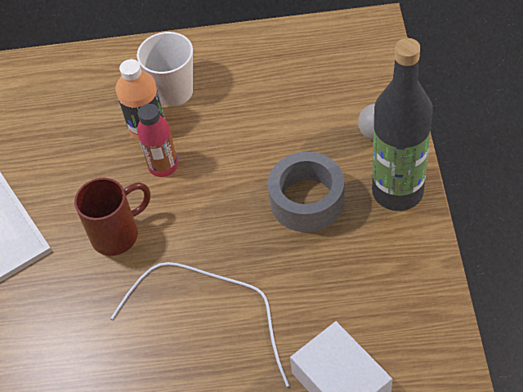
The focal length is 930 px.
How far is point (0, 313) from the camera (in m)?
1.309
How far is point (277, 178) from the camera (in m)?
1.343
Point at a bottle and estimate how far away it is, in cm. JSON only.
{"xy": [136, 93], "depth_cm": 138.1}
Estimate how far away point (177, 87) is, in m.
1.458
